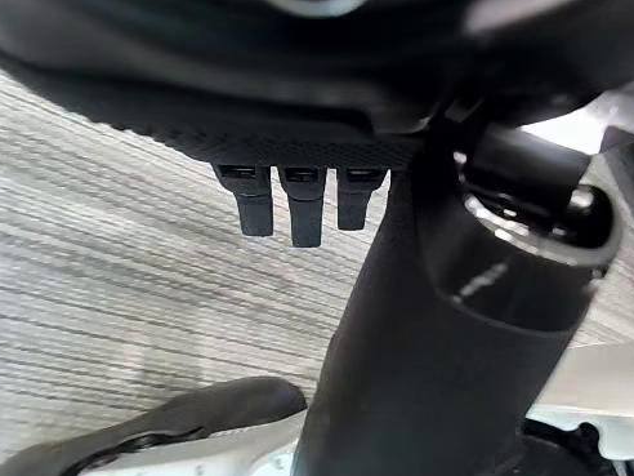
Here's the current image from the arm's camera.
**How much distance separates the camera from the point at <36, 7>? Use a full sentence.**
From where the picture was taken, the point at <36, 7> is about 4.7cm away.

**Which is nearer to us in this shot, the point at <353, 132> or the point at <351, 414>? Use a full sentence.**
Of the two, the point at <353, 132> and the point at <351, 414>, the one nearest the camera is the point at <353, 132>.

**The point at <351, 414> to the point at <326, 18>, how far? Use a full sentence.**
A straight line from the point at <351, 414> to the point at <326, 18> would be 8.1cm long.

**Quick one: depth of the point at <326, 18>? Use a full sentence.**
Relative to the camera, the point at <326, 18> sits at a depth of 4.7cm.

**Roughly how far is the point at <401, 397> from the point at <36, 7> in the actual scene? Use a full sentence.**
Going straight from the point at <401, 397> to the point at <36, 7> covers 8.3cm.

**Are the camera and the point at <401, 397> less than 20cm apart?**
yep

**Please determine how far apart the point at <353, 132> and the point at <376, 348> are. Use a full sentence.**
The distance separating the point at <353, 132> and the point at <376, 348> is roughly 4.4cm.

